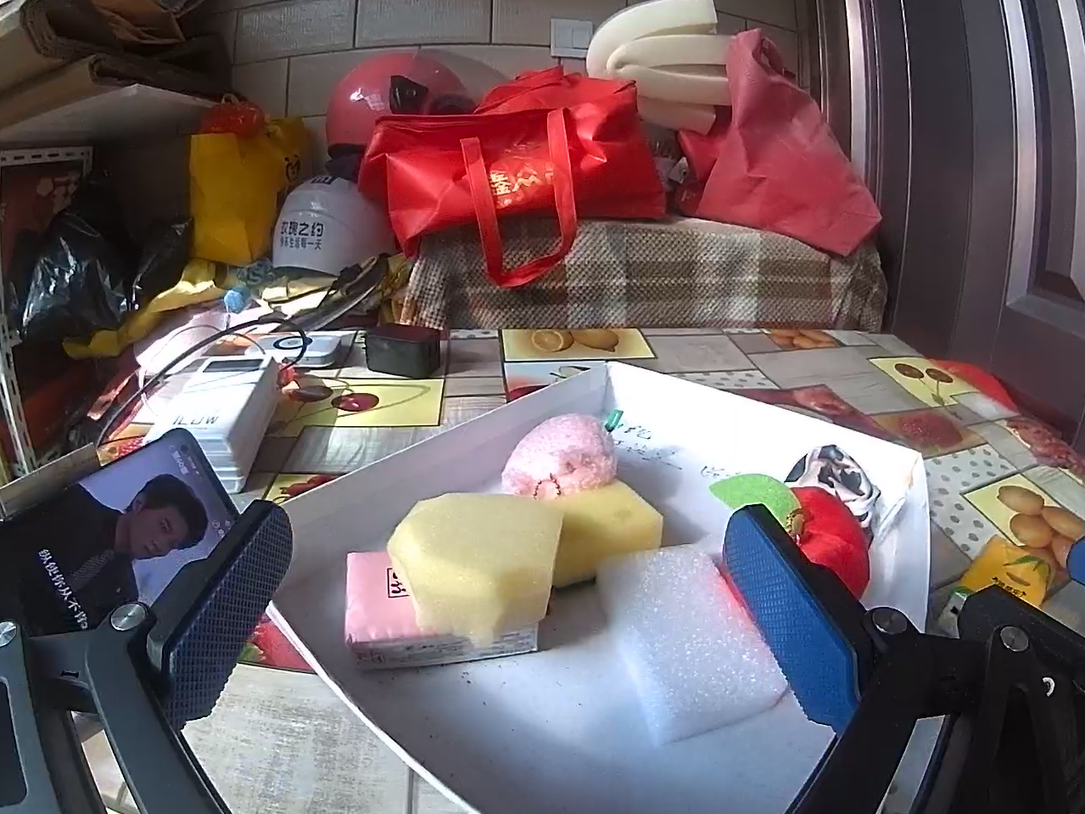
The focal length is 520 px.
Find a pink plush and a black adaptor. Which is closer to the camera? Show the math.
Pink plush: pixel (558, 457), depth ≈ 25.2 cm
Black adaptor: pixel (403, 350), depth ≈ 47.4 cm
Compare the depths: 25.2 < 47.4
Answer: pink plush
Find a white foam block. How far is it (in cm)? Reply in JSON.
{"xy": [694, 652], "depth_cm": 16.4}
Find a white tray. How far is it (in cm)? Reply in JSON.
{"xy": [914, 516], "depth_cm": 21.3}
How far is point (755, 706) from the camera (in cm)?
14.7
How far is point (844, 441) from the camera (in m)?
0.29
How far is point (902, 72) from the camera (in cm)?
57.8
